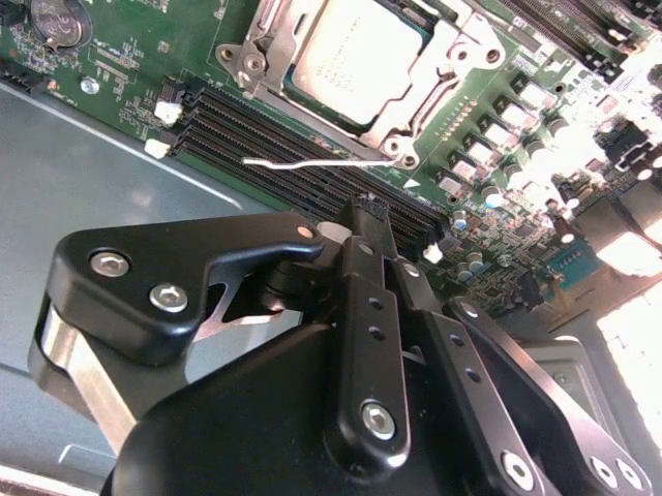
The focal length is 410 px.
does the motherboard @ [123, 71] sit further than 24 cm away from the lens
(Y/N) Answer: N
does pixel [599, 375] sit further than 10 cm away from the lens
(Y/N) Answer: Y
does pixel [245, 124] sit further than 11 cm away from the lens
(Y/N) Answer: Y
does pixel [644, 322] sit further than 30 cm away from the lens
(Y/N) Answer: N
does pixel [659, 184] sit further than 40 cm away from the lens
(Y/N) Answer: N
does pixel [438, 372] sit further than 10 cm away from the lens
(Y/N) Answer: N
